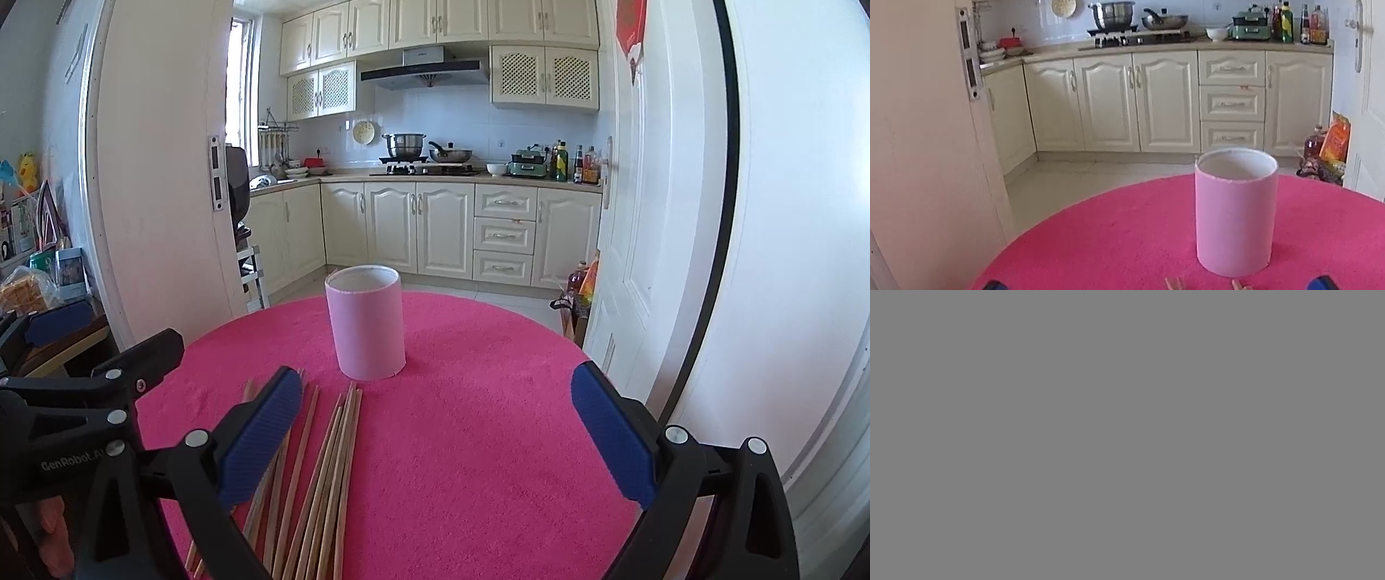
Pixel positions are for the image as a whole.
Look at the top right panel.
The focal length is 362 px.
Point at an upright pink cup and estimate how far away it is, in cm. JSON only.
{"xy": [1234, 210], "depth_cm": 31.4}
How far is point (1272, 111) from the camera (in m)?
2.068
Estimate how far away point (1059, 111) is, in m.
2.393
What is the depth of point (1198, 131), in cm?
224.0
